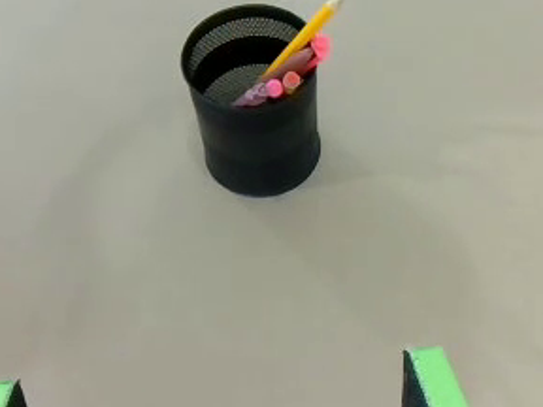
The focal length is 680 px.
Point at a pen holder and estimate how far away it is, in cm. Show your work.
Location: (263, 149)
Opposite edges: (233, 7), (279, 192)
Apparent span = √((279 - 233)² + (192 - 7)²) = 191 px
Real span ≈ 12.5 cm
Distance from the camera = focal length × real span / apparent span = 680 × 12.5 / 191 = 44.5 cm
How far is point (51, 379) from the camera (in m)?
0.419
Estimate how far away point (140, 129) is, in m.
0.508
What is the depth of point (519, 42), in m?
0.495
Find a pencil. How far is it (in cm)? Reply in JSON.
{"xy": [300, 40], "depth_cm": 35.6}
